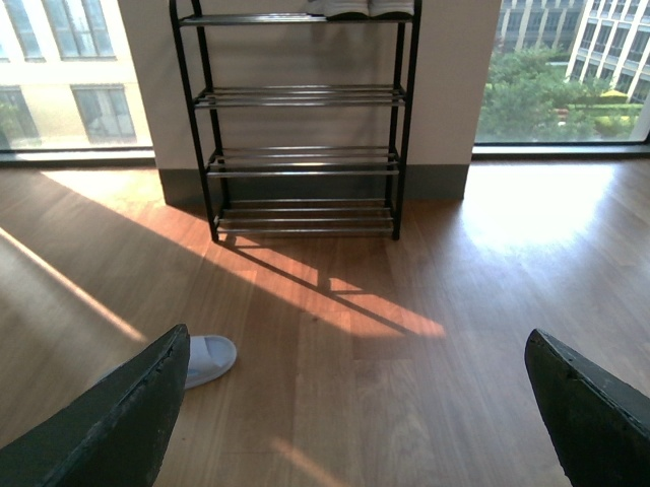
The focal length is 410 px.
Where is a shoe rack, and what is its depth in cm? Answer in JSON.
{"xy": [234, 215], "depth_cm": 123.8}
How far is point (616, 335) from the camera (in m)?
0.796
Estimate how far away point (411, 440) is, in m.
0.631
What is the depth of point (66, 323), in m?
0.837
